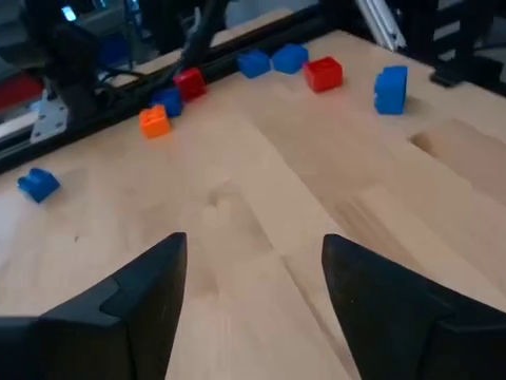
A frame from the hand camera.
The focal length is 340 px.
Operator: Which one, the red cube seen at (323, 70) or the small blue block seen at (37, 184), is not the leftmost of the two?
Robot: The red cube.
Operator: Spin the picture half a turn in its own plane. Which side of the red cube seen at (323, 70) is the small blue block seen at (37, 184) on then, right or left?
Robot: Right.
